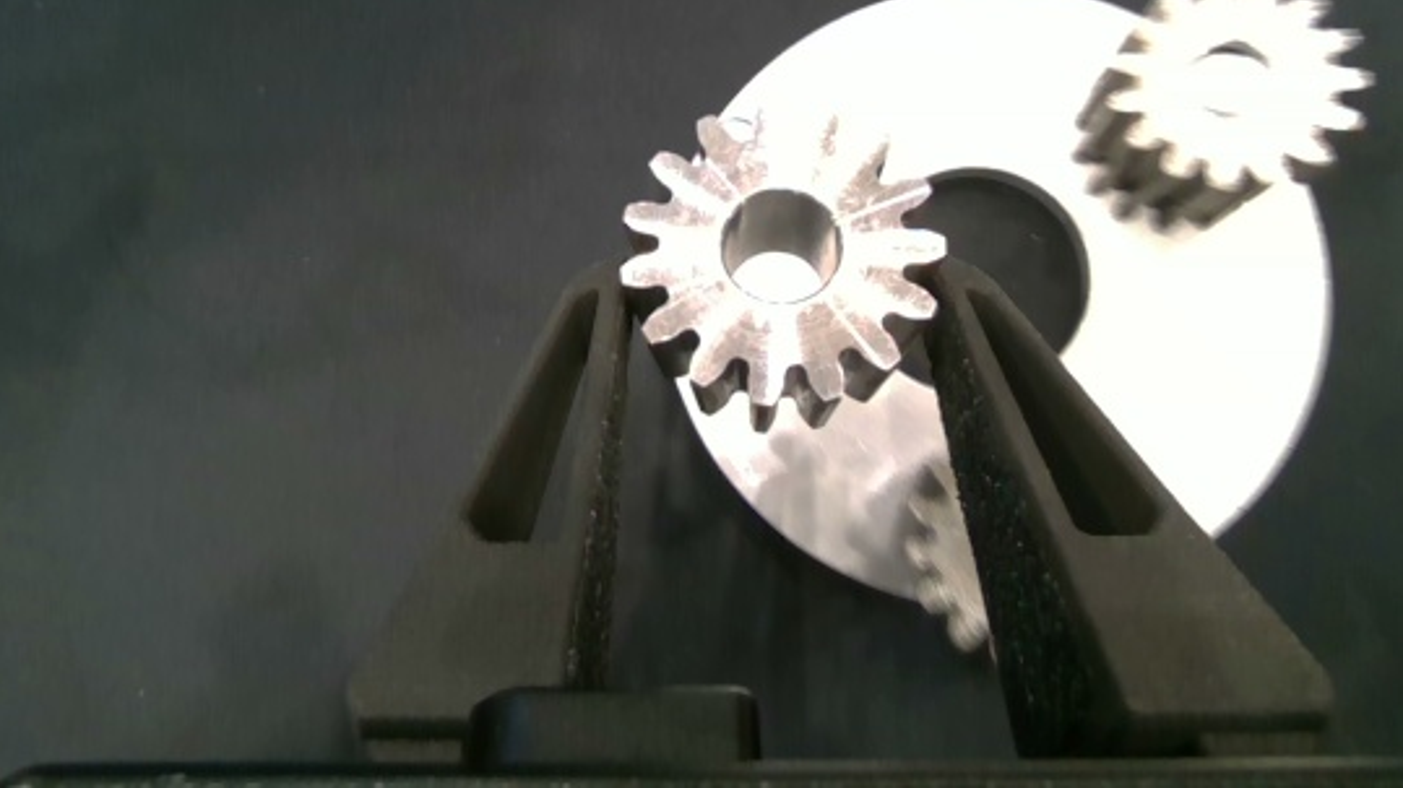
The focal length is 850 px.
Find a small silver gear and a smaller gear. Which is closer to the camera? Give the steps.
Small silver gear: at (784, 193), depth ~ 11.2 cm
Smaller gear: at (935, 544), depth ~ 16.1 cm
Depths: 11.2 < 16.1
Closer: small silver gear
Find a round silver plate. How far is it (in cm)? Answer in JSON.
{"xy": [964, 63], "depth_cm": 19.4}
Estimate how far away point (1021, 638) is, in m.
0.084
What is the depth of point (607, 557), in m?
0.086
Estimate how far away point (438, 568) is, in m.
0.074
